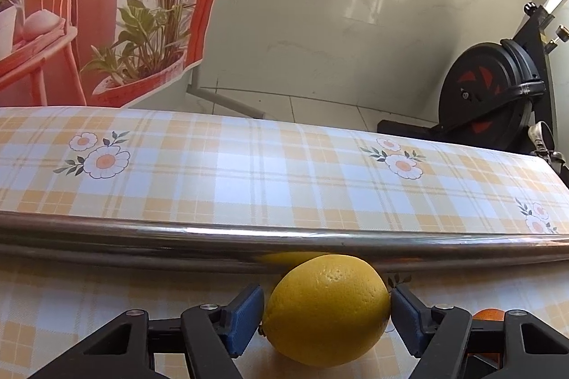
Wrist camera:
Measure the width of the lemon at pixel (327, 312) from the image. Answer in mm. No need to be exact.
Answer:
Probably around 55 mm.
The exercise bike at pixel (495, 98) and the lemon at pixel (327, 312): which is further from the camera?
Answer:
The exercise bike.
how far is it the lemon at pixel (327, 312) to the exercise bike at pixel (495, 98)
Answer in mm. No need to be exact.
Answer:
I'd say 1092 mm.
